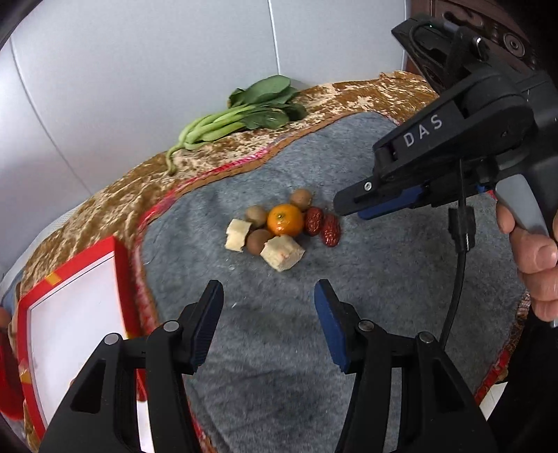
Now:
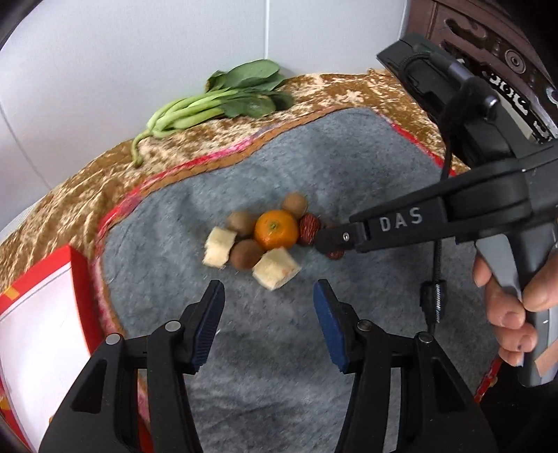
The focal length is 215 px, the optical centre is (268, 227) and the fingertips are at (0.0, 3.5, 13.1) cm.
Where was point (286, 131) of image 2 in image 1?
[298, 139]
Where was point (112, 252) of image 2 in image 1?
[150, 241]
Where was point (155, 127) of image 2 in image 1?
[186, 140]
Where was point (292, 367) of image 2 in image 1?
[293, 336]
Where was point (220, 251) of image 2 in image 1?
[238, 237]
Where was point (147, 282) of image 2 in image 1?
[178, 264]
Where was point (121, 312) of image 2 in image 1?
[154, 288]
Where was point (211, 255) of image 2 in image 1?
[231, 241]
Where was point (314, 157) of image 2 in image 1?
[321, 159]
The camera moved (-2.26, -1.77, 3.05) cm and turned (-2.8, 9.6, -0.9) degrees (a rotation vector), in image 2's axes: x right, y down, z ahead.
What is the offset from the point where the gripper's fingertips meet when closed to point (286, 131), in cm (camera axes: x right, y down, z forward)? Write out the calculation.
Match in image 1: (298, 139)
Lens distortion: small
With the camera's turn undone = (298, 139) rotated by (2.8, -9.6, 0.9) degrees = (264, 128)
Parallax in x = 264 - 286 = -22 px
Pixels from centre = 264 - 268 = -4 px
Depth = (focal length * move right - pixels from centre * move ahead) / parallax = (215 * (-2.26) - (-4) * 3.05) / (-22) = (-485.9 - (-12.2)) / (-22) = -473.7 / (-22) = 21.5 cm
Right of the camera ≈ 1.9 cm
Down from the camera ≈ -10.4 cm
From the fingertips = (right, down, depth) - fingertips = (1.9, -10.4, 21.5) - (0.0, 3.5, 13.1) = (1.9, -13.9, 8.4) cm
Between the fingers? no
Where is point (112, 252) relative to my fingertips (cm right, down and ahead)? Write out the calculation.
Match in image 1: (150, 241)
Lens distortion: too large to triangulate
Depth by eye ≈ 14.3 cm
Right of the camera ≈ -12.9 cm
Down from the camera ≈ 2.0 cm
From the fingertips = (right, down, depth) - fingertips = (-12.9, 2.0, 14.3) - (0.0, 3.5, 13.1) = (-12.9, -1.5, 1.2) cm
Between the fingers? no
